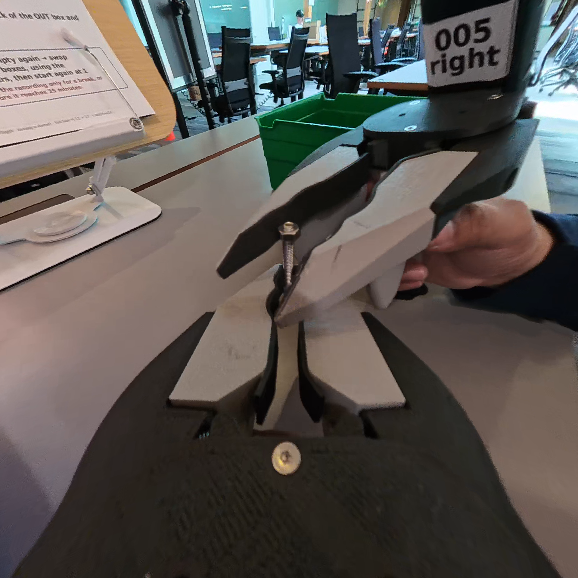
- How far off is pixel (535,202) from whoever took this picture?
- 350 millimetres
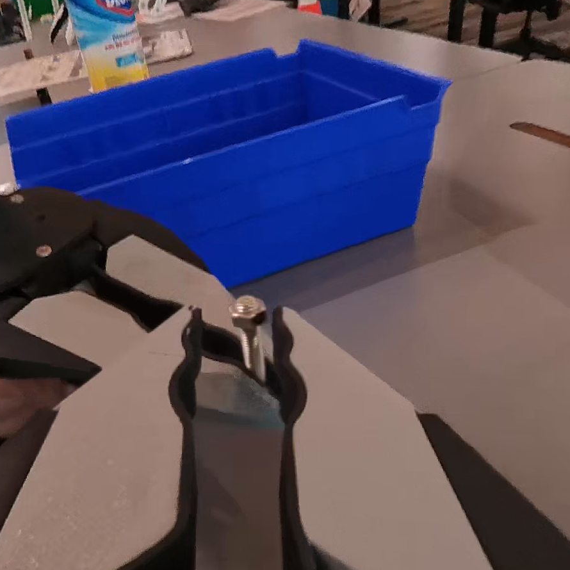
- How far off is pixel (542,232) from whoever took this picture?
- 398 millimetres
